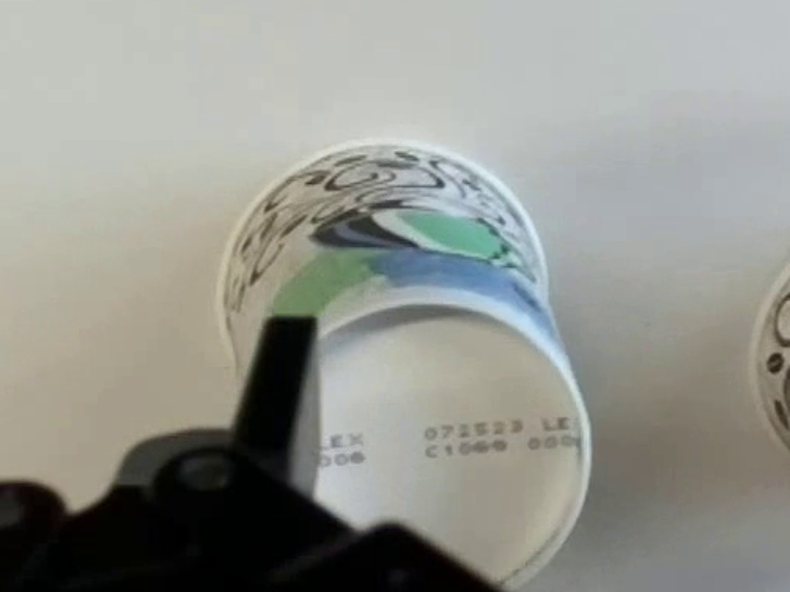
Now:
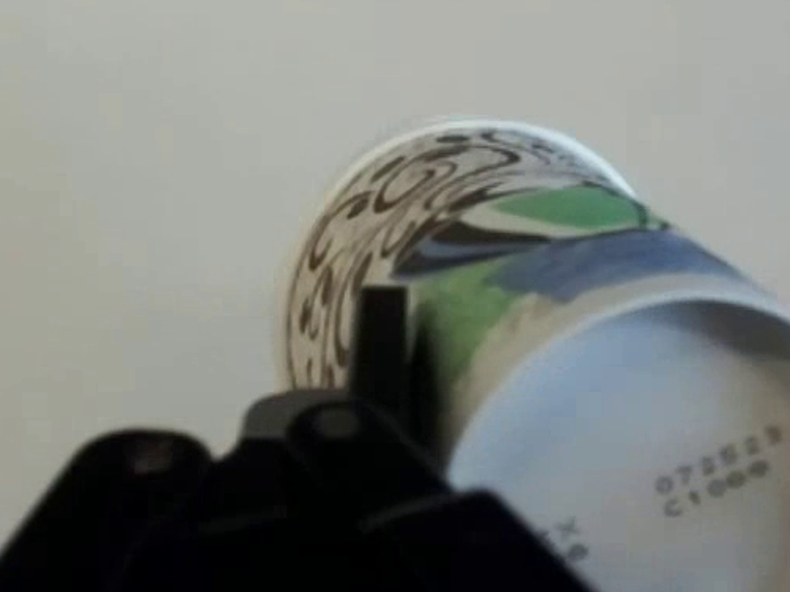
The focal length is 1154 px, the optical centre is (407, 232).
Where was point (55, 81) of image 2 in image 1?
out of view
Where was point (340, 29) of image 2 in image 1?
[81, 221]
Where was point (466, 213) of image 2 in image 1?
moved
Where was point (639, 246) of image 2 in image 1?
moved
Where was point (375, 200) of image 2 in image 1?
moved
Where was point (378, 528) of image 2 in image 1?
on the gripper
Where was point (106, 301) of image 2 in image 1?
out of view
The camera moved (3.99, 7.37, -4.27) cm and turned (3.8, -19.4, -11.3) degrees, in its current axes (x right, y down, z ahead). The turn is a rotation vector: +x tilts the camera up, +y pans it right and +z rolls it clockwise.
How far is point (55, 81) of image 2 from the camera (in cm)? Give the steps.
Match in image 1: out of view, so can't triangulate
Depth ≈ 38.5 cm
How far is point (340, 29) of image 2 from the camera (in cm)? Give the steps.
Match in image 1: (81, 221)
Lens distortion: small
Corrected for the turn = (81, 221) rotated by (-3.8, 19.4, 11.3) degrees = (478, 273)
Disparity in y = 273 - 29 = 244 px
Pixels from centre = 273 - 232 = 41 px
Depth = (focal length * move down - pixels from centre * move ahead) / disparity = (1154 * 7.37 - 41 * (-4.27)) / 244 = (8504.98 - (-175.07)) / 244 = 8680.05 / 244 = 35.6 cm
